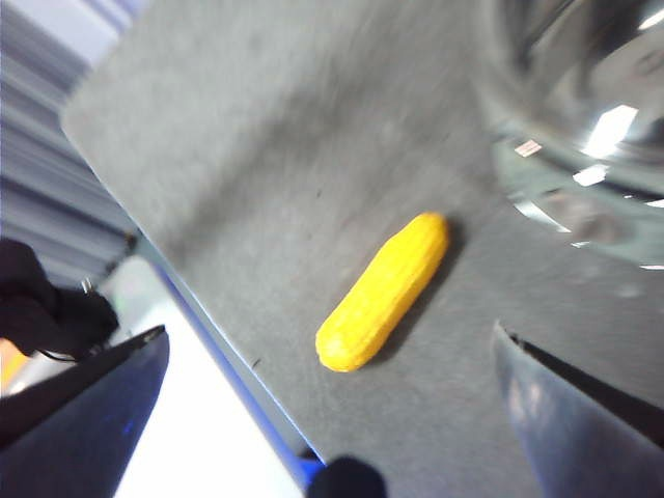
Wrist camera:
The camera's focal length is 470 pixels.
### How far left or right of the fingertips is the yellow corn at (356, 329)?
Right by 1.1 centimetres

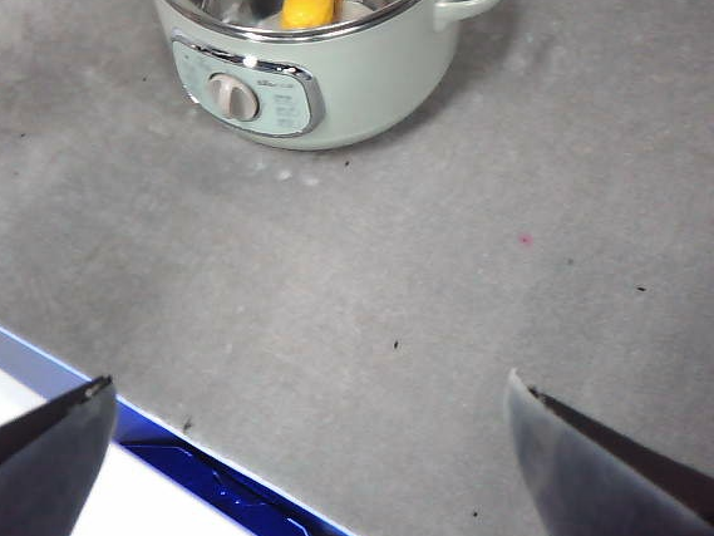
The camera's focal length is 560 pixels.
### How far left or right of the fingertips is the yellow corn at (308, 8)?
Left by 1.0 centimetres

